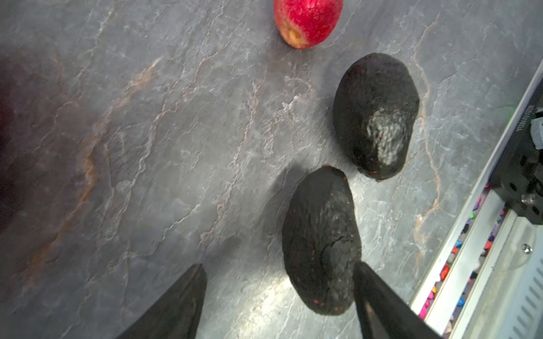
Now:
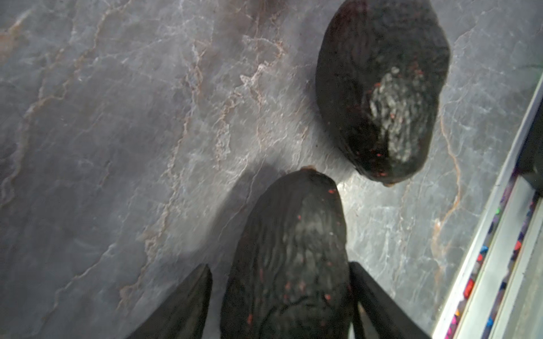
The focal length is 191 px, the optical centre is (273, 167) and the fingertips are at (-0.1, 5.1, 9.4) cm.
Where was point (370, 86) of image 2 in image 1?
[367, 117]
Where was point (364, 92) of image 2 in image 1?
[363, 120]
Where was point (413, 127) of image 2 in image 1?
[393, 143]
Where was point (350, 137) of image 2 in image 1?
[354, 147]
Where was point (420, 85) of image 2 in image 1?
[397, 118]
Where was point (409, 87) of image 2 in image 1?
[390, 119]
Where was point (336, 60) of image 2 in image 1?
[347, 99]
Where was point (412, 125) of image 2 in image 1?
[392, 142]
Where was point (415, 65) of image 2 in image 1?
[394, 107]
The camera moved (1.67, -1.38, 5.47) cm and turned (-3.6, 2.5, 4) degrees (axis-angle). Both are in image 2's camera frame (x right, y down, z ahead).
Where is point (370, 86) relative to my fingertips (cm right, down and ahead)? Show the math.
Same point in image 1: (367, 117)
Lens distortion: small
With the camera's turn undone = (367, 117) rotated by (3.6, -2.5, -4) degrees = (354, 99)
Parallax in x = 354 - 370 = -16 px
Pixels from centre = 354 - 273 = 81 px
Depth = (focal length * move right - pixels from centre * move ahead) / parallax = (191 * 1.67 - 81 * 5.47) / (-16) = (318.97 - 443.07) / (-16) = -124.1 / (-16) = 7.8 cm
Right of the camera ≈ 3.9 cm
Down from the camera ≈ -3.1 cm
Offset = (right, down, depth) - fingertips = (3.9, -3.1, 7.8) - (-0.1, 5.1, 9.4) = (4.0, -8.2, -1.6) cm
Between the fingers? no
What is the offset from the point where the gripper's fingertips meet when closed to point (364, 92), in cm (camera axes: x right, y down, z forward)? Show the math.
Same point in image 1: (363, 120)
Lens distortion: small
With the camera's turn undone = (363, 120) rotated by (3.6, -2.5, -4) degrees = (351, 102)
Parallax in x = 351 - 364 = -13 px
Pixels from centre = 351 - 273 = 78 px
Depth = (focal length * move right - pixels from centre * move ahead) / parallax = (191 * 1.67 - 78 * 5.47) / (-13) = (318.97 - 426.66) / (-13) = -107.69 / (-13) = 8.3 cm
Right of the camera ≈ 4.0 cm
Down from the camera ≈ -3.0 cm
Offset = (right, down, depth) - fingertips = (4.0, -3.0, 8.3) - (-0.1, 5.1, 9.4) = (4.1, -8.1, -1.1) cm
Between the fingers? no
